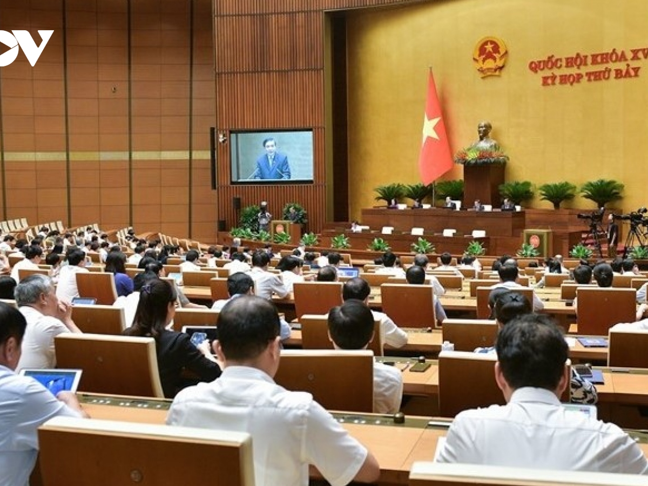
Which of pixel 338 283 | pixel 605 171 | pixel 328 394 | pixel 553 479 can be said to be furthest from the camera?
pixel 605 171

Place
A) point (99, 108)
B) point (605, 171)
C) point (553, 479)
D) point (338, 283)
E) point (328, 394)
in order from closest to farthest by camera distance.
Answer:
1. point (553, 479)
2. point (328, 394)
3. point (338, 283)
4. point (605, 171)
5. point (99, 108)

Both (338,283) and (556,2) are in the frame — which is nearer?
(338,283)

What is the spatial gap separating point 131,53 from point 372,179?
24.5ft

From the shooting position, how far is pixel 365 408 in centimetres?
349

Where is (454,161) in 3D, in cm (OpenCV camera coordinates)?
(300, -186, 1961)

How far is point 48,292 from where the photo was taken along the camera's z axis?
172 inches

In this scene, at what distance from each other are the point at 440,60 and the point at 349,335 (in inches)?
682

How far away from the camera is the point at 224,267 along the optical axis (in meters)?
10.8

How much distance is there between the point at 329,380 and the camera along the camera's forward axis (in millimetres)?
3442

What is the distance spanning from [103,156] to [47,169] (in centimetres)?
150

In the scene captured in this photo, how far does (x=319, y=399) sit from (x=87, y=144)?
21.1m

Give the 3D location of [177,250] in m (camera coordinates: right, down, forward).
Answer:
(-3.11, 0.17, 18.38)

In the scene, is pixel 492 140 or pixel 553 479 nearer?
pixel 553 479

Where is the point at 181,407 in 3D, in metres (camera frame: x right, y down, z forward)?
(-0.40, 0.47, 2.46)

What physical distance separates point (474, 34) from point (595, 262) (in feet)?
23.4

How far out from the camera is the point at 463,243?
1702 centimetres

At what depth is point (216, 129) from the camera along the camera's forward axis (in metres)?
21.6

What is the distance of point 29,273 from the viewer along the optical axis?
882 cm

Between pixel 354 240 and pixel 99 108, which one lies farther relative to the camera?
pixel 99 108

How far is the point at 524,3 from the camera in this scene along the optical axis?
62.3 feet

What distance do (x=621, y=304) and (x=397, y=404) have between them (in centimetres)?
346

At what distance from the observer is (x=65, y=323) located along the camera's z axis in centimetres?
480
